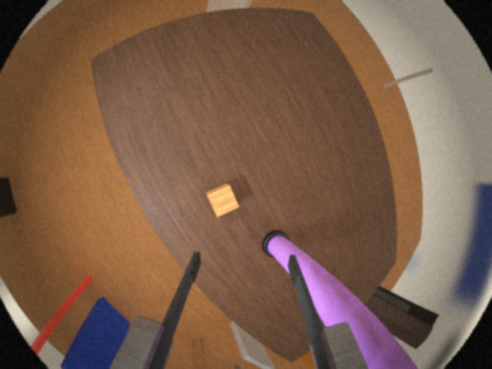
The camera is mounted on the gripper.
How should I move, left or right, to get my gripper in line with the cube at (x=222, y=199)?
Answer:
Left
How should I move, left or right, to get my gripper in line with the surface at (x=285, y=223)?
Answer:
Right
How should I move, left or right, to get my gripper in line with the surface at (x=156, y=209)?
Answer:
Left
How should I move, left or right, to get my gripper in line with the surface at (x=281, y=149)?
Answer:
Right
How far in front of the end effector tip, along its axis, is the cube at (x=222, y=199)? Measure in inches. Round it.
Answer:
11 inches
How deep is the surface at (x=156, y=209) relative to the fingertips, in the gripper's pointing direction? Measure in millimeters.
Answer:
267 millimeters
